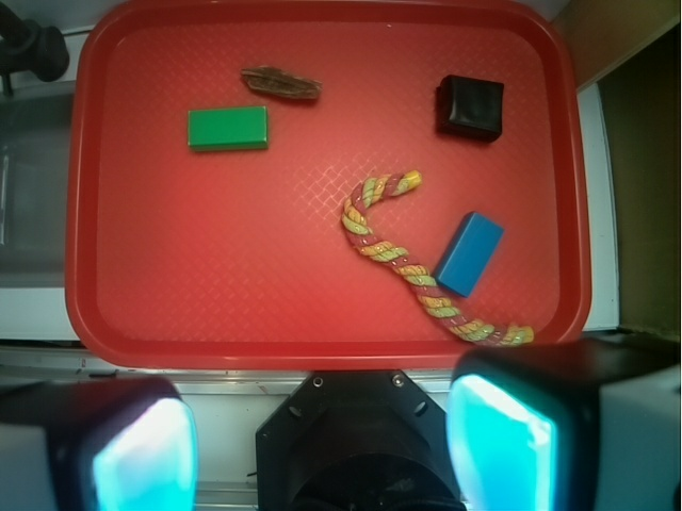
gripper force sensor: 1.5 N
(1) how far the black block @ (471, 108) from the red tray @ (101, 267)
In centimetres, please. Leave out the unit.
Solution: 30.7
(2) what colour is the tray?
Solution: the tray is red.
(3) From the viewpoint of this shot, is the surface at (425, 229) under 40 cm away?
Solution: Yes.
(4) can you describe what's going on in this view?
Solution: a tray holds a few blocks, a small brown scrap and a twisted rope-like piece, all spread out. the gripper's two fingers show at the bottom of the view, and there's a grey basin off to the left.
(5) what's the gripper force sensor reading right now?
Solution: the gripper force sensor reads 1.5 N.
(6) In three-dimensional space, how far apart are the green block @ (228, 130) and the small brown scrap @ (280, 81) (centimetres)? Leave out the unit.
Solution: 5.6
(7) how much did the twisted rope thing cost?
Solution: i can't tell from a photo what the rope-like thing cost.
